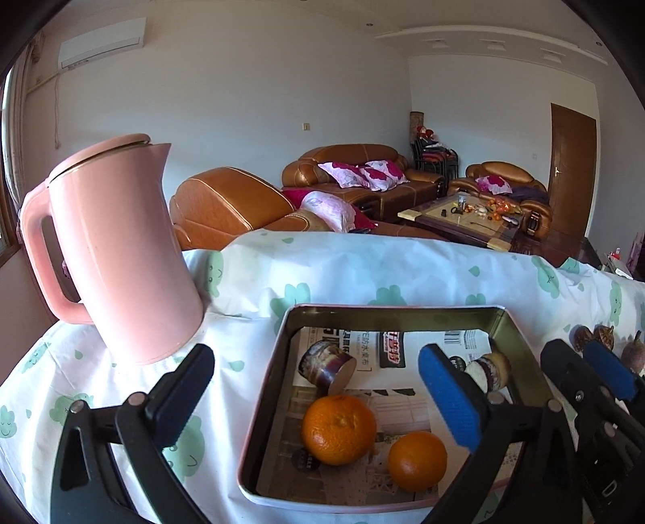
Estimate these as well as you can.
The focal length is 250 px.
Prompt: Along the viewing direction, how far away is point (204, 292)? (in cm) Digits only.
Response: 29.2

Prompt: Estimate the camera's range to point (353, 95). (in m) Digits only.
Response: 2.665

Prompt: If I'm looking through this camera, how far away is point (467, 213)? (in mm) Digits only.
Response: 1565

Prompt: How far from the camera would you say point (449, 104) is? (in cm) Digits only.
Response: 301.6

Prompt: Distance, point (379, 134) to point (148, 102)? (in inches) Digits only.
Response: 122.3

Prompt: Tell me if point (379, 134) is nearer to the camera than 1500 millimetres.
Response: no

